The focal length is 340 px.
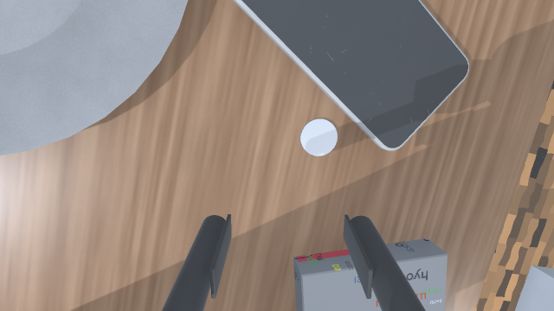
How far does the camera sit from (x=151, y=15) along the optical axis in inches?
6.68

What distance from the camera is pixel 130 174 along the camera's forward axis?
0.648 ft

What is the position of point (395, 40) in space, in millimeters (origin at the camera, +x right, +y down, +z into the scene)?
(68, -67, 198)

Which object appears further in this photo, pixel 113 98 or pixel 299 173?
pixel 299 173

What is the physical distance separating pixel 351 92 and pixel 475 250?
15.3 centimetres

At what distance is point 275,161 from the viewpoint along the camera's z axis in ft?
0.687

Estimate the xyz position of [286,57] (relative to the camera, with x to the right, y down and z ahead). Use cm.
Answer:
(0.6, -5.7, 19.8)

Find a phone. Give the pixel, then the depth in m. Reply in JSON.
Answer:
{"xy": [369, 58], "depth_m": 0.197}

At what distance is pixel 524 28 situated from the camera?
21.8 centimetres

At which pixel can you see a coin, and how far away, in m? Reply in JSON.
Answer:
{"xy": [318, 136], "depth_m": 0.209}

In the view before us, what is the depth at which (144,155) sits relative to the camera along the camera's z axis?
19.7cm

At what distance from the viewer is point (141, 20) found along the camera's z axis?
0.170 metres

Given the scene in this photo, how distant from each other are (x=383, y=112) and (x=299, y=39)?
66mm

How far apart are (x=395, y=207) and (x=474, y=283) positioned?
9.3 cm

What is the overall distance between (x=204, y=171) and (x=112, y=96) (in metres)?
0.064

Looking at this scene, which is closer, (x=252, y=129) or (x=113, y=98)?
(x=113, y=98)

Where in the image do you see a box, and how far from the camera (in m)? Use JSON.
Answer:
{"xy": [344, 288], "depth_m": 0.208}

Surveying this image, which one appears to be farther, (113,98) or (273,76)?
(273,76)

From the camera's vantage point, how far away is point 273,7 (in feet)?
0.602

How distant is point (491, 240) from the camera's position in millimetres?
247
